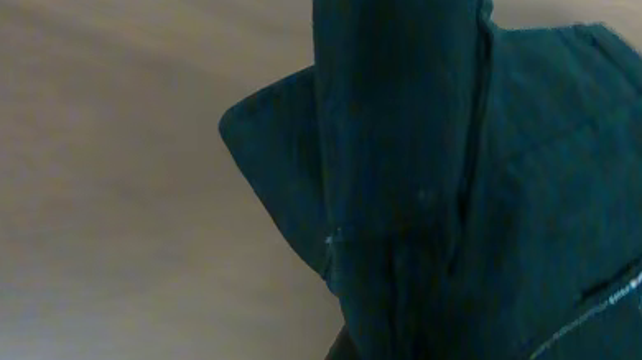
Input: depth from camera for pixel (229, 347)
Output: 24.2 cm
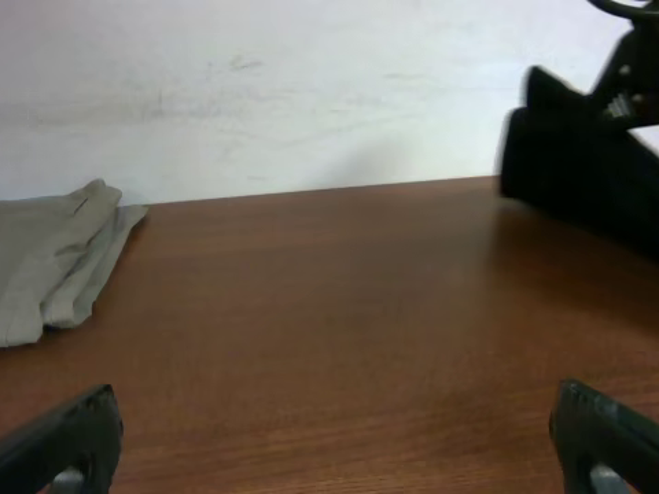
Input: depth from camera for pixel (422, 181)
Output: 63.8 cm
